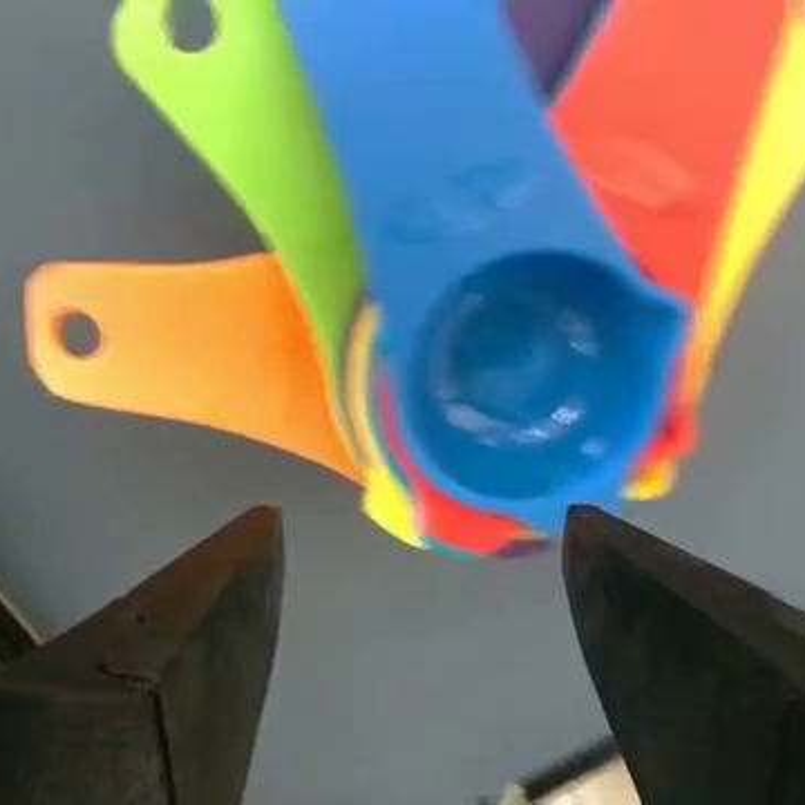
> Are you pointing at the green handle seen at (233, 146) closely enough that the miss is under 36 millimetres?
No.
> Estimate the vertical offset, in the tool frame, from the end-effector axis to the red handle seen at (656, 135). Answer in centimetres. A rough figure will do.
It's 6 centimetres up in the gripper's frame.
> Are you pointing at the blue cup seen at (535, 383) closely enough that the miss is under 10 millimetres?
No.
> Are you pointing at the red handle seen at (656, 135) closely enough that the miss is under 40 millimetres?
No.
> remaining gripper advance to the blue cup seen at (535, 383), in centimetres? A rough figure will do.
Close to 4 centimetres.
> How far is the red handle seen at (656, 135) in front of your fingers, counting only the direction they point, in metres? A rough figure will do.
Roughly 0.05 metres ahead of the tips.
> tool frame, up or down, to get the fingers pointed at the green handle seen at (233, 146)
Go up.
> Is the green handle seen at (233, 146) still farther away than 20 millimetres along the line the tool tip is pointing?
Yes.
